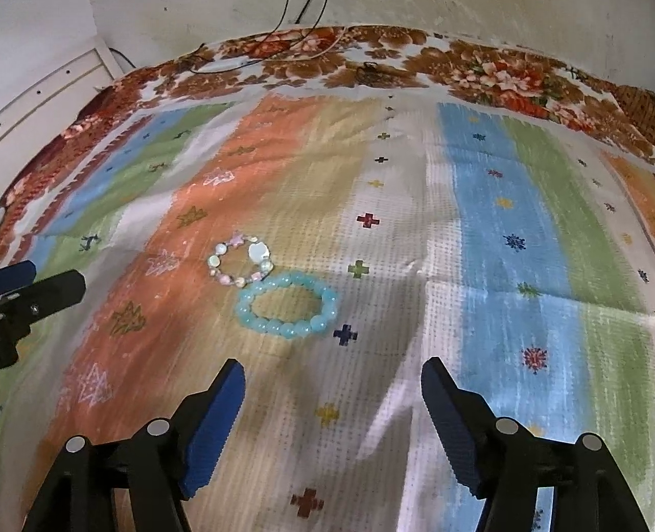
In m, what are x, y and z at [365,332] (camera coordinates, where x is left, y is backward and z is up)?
(-0.026, -0.213, -0.046)

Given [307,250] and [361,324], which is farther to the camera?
[307,250]

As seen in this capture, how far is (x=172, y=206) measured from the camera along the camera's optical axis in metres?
0.336

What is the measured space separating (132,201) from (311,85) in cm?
41.8

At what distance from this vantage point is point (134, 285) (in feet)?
0.865

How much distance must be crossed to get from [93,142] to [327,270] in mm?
725

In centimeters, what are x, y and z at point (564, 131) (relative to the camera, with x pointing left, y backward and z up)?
(-44.8, -43.5, 27.0)

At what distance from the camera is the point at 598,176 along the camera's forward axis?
339 millimetres

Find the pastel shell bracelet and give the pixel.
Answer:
[241,260]

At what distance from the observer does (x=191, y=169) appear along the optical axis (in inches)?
15.27

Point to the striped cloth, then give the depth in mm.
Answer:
[492, 240], 256 mm

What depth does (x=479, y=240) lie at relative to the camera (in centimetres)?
25.6

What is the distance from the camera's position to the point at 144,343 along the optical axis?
22.2 cm

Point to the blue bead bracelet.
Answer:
[286,310]

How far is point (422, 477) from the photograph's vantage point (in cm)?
14.5

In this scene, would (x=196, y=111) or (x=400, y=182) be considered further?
(x=196, y=111)

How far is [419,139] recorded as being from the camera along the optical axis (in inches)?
15.12

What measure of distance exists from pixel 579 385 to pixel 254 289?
0.874ft

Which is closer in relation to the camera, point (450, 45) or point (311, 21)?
point (450, 45)

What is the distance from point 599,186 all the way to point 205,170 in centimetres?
56.0
